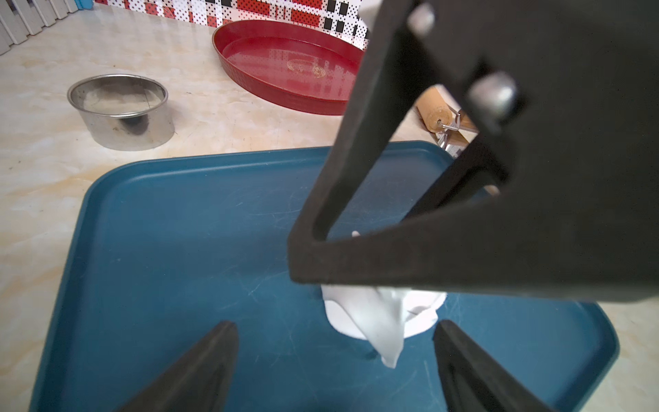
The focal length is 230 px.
Which sits in front relative to the camera, pixel (215, 18) or pixel (321, 327)?
Pixel (321, 327)
How far do you reckon pixel (124, 319) is from pixel (215, 18)? Measure in cm. Roughly is fine.
59 cm
Which is closest to the camera between pixel (230, 228) and pixel (65, 92)?
Pixel (230, 228)
Is pixel (266, 38) at less than 75 cm from the camera? True or false?
True
